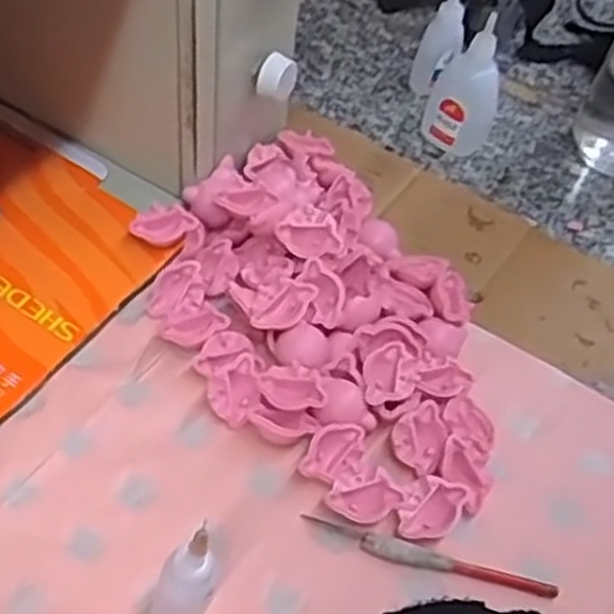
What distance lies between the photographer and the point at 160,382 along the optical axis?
0.446 metres

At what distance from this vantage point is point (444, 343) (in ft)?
1.560

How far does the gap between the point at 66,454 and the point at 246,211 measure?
17.1 cm

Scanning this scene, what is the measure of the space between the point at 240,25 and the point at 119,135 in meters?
0.100

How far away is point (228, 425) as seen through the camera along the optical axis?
17.15 inches

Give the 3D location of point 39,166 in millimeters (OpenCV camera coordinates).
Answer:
(-167, -87, 522)

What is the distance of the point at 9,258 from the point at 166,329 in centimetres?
10.2

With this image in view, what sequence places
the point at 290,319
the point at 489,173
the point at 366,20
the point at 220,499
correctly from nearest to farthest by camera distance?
1. the point at 220,499
2. the point at 290,319
3. the point at 489,173
4. the point at 366,20

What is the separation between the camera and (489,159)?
0.599 meters

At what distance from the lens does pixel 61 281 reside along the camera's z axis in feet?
1.525

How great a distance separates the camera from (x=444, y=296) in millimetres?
491

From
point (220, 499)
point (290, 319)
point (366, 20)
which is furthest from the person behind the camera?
point (366, 20)

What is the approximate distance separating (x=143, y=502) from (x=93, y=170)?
0.735 ft

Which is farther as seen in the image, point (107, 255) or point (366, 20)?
point (366, 20)

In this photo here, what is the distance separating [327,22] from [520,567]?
1.437ft

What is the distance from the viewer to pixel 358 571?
0.395 m

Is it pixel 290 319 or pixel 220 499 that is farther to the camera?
pixel 290 319

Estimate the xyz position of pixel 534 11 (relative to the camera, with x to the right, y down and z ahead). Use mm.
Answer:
(158, -208, 655)

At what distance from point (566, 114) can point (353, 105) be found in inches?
5.80

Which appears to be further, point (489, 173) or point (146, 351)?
point (489, 173)

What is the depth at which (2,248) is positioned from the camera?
477 mm

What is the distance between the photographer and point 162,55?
0.454 metres

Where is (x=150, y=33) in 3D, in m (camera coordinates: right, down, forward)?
(-0.083, -0.140, 0.449)
